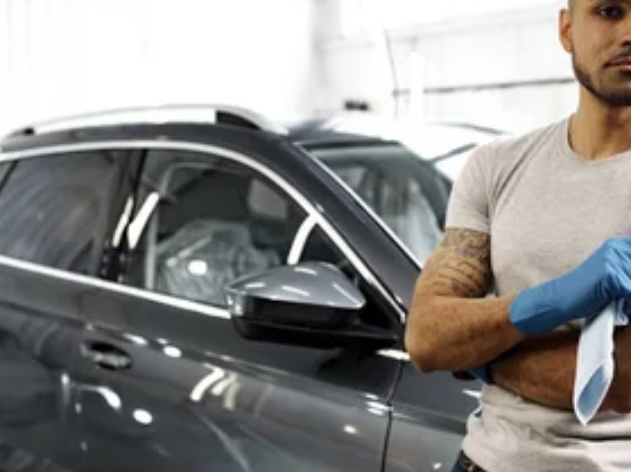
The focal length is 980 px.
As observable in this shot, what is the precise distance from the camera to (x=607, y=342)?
3.73 feet

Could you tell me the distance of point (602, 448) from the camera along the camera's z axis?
1.23m

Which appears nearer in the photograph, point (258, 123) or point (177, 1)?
point (258, 123)

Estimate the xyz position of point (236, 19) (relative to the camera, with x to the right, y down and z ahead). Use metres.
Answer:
(-0.55, -1.54, 7.14)

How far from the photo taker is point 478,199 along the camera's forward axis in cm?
148

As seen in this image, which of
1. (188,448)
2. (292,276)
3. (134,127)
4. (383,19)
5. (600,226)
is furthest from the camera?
(383,19)

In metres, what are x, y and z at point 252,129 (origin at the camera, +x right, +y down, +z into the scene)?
(-0.14, -0.25, 2.35)

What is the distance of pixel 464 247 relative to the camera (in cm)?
146

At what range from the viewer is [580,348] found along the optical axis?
1.16m

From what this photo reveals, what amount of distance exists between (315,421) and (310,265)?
0.31m

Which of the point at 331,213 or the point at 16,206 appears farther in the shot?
the point at 16,206

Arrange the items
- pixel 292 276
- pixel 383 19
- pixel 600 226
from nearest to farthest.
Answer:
pixel 600 226
pixel 292 276
pixel 383 19

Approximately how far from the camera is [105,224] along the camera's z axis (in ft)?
8.77

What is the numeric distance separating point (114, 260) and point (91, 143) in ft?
1.45

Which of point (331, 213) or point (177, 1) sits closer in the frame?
point (331, 213)

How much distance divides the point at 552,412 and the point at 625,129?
41 centimetres

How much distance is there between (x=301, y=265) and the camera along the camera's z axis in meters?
1.86

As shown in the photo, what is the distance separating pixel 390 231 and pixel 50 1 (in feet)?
15.2

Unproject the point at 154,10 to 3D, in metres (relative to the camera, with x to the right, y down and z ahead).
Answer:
(-1.02, -1.47, 6.60)

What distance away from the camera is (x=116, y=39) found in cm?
641

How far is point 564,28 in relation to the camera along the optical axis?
143 cm

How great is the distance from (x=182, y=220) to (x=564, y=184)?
4.46 ft

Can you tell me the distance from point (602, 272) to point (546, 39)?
5.26m
